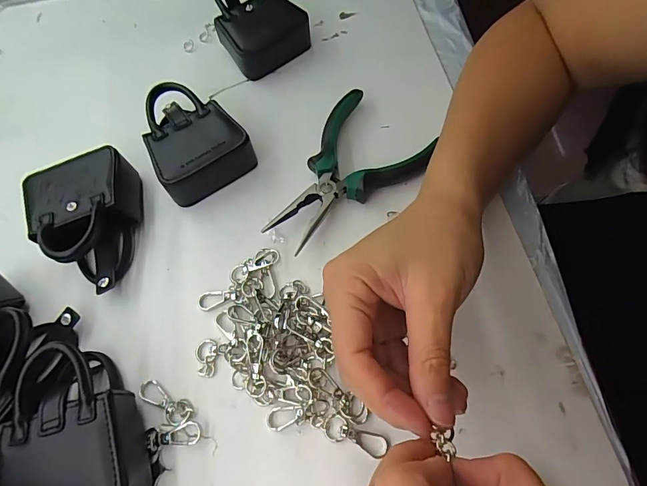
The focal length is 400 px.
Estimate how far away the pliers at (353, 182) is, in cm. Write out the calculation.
Edges: (355, 89), (264, 232)
True size parallel to the image plane ≈ 13.4 cm
Size in pixels = √((355 − 264)² + (232 − 89)²) = 169 px
Depth = focal length × true size ÷ size in pixels = 400 × 13.4 ÷ 169 = 31.7 cm
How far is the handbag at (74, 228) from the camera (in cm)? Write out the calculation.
Edges: (101, 146), (100, 294)
True size parallel to the image plane ≈ 11.4 cm
Size in pixels = √((101 − 100)² + (294 − 146)²) = 148 px
Depth = focal length × true size ÷ size in pixels = 400 × 11.4 ÷ 148 = 30.8 cm
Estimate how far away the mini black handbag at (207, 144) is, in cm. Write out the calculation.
Edges: (157, 83), (220, 189)
True size parallel to the image plane ≈ 10.3 cm
Size in pixels = √((220 − 157)² + (189 − 83)²) = 123 px
Depth = focal length × true size ÷ size in pixels = 400 × 10.3 ÷ 123 = 33.5 cm
